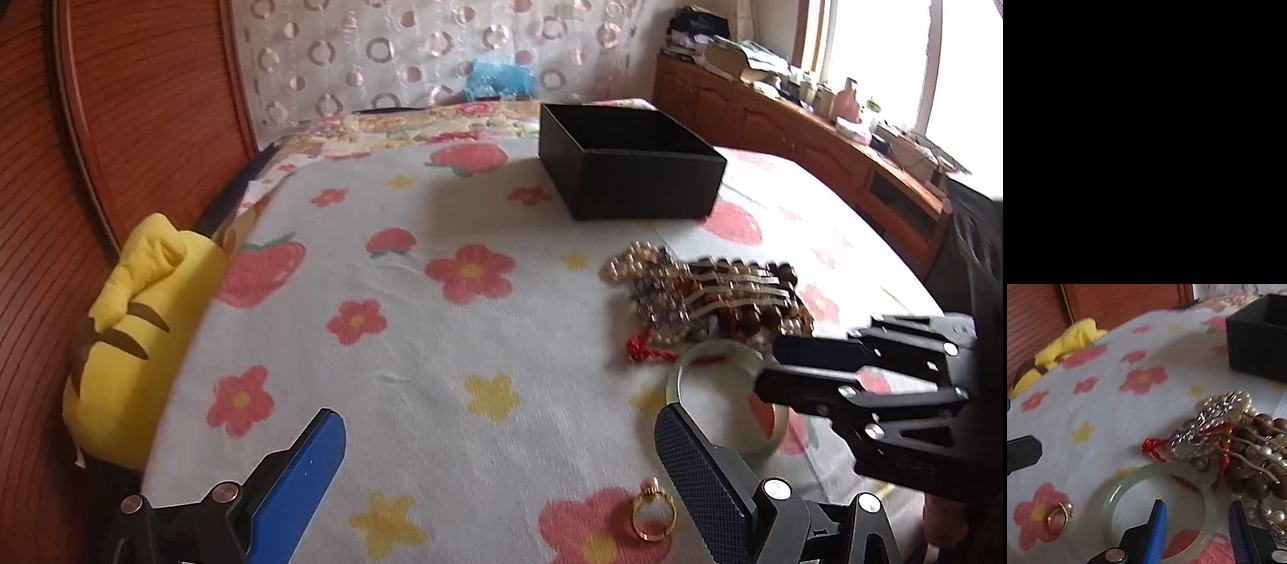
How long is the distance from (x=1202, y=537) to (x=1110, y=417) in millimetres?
144

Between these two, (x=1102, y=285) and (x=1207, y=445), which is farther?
(x=1102, y=285)

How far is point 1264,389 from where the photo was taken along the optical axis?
8.12 inches

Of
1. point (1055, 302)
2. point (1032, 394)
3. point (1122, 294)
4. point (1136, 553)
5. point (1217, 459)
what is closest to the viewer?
point (1136, 553)

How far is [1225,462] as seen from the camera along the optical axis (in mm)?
139

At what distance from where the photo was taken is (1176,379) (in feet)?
0.83

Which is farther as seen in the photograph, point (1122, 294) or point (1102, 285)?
point (1122, 294)

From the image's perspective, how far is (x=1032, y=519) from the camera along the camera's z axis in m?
0.17

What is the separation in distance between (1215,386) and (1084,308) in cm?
84.0

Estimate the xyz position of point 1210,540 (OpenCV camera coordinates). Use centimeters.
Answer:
(3.3, 6.4, 12.3)

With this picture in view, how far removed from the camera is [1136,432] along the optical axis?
0.676 ft

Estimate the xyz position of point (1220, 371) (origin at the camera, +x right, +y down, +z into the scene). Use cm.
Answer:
(7.3, -5.5, 24.4)

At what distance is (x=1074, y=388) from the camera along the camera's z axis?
29.9cm

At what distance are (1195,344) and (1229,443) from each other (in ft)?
0.65

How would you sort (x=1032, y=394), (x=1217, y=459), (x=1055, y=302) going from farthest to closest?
(x=1055, y=302) → (x=1032, y=394) → (x=1217, y=459)

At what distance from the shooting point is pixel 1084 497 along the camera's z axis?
170mm

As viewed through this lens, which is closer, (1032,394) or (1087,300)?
(1032,394)

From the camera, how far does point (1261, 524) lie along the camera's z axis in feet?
0.38

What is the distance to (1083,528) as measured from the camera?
15.1cm

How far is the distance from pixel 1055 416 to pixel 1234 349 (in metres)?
0.20

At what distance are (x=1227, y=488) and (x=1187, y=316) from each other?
0.34m

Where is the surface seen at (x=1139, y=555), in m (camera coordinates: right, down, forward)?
(-0.004, 0.044, 0.076)

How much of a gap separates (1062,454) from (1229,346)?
0.18m
